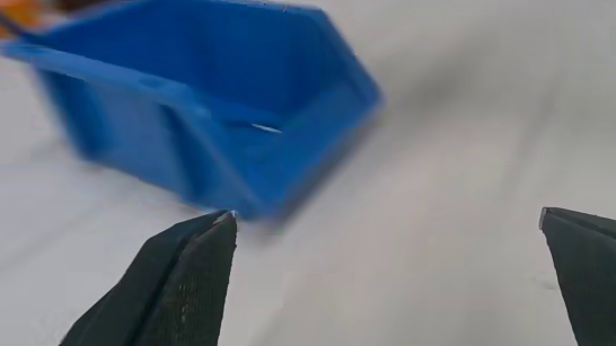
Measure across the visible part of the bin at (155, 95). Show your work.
Actual span ≈ 17.2 cm
Edges: (41, 79), (362, 125)
Apparent span = sqrt((362 - 41)^2 + (125 - 79)^2) = 324 px
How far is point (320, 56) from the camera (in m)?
0.267
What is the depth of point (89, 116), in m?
0.240
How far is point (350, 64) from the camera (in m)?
0.262
